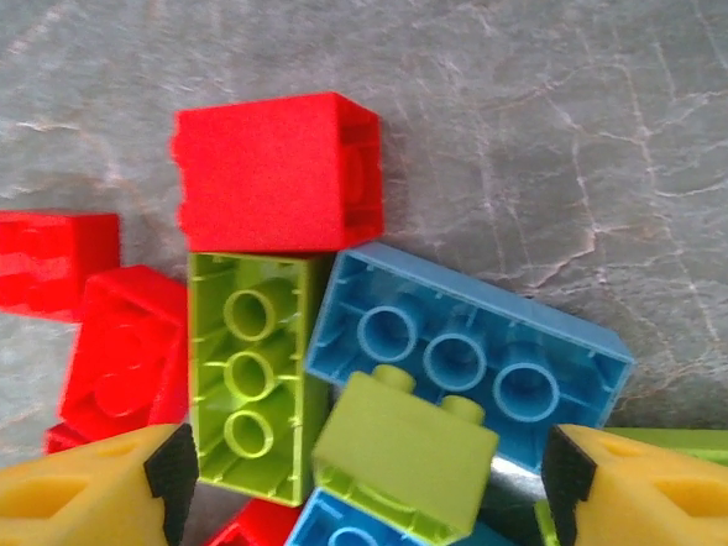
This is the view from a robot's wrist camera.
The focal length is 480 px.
depth of the small lime green brick near (406, 455)
Round it.
=> Around 9 cm
Less than 20 cm from the camera: is that where the light blue brick near (461, 356) is? Write 1 for yes and 0 for no.
=> 1
Next, the distance between the red brick near (275, 171) and the small lime green brick near (406, 455). Round it.
=> Around 6 cm
how far apart the light blue brick near (461, 356) and the longer lime green brick near (250, 374)
Round it.
=> Around 5 cm
